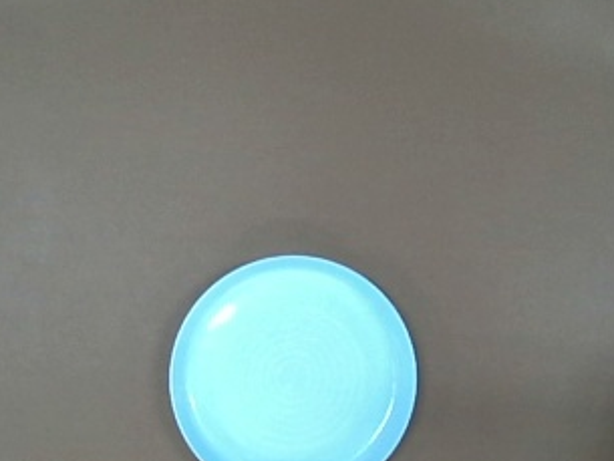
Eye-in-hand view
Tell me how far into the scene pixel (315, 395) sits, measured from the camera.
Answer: around 0.590 meters
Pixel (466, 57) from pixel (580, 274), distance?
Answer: around 0.193 meters
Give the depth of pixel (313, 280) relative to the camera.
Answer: around 0.598 meters
